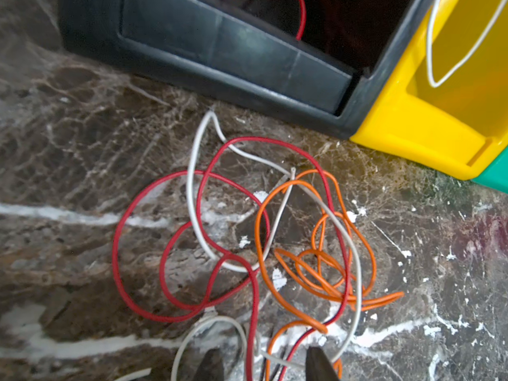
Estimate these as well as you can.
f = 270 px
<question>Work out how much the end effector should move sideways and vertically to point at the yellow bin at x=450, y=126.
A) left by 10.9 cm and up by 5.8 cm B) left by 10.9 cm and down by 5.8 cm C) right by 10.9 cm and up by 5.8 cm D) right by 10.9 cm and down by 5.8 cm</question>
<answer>C</answer>
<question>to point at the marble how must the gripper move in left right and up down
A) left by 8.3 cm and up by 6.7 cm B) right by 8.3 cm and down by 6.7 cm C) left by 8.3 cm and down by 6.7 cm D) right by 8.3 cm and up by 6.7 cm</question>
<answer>A</answer>
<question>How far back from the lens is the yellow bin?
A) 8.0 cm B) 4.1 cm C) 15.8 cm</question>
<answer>C</answer>
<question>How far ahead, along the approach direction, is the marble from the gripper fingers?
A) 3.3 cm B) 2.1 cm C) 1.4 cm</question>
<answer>A</answer>
